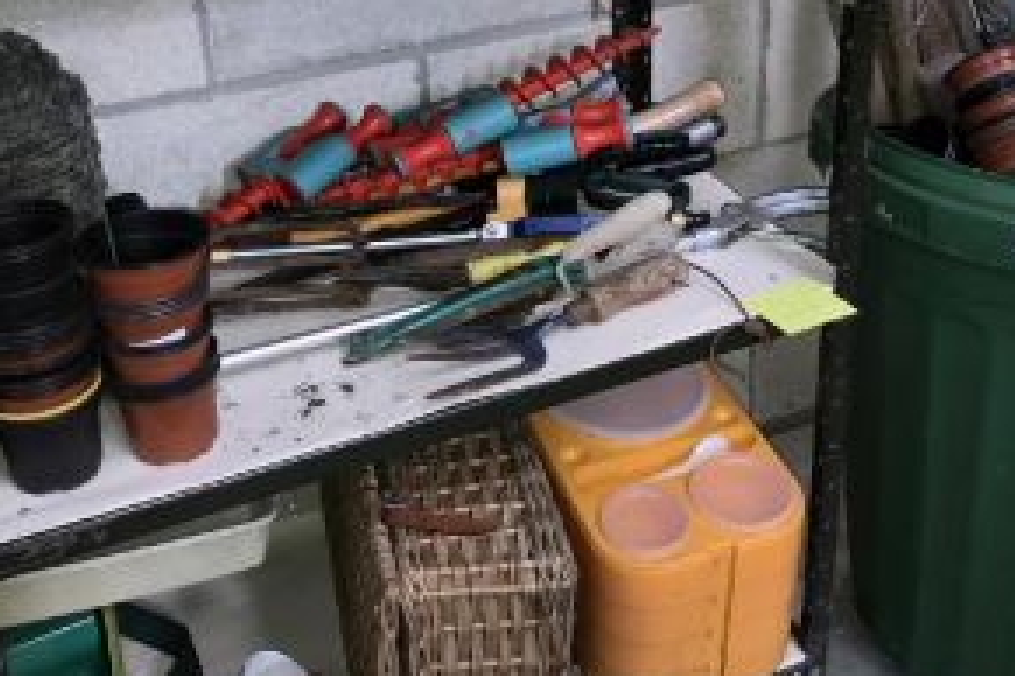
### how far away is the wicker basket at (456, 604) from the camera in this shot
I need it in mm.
The estimated depth of the wicker basket at (456, 604) from the camera is 1704 millimetres.

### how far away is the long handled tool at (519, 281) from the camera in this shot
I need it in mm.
The estimated depth of the long handled tool at (519, 281) from the camera is 1708 millimetres.

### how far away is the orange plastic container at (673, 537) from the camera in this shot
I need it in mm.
The estimated depth of the orange plastic container at (673, 537) from the camera is 1800 millimetres.

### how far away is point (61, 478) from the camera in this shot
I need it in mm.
The estimated depth of point (61, 478) from the camera is 1536 millimetres.

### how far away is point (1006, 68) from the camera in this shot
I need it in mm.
The estimated depth of point (1006, 68) from the camera is 1741 millimetres.

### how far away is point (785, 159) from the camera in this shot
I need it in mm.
The estimated depth of point (785, 159) from the camera is 2290 millimetres.

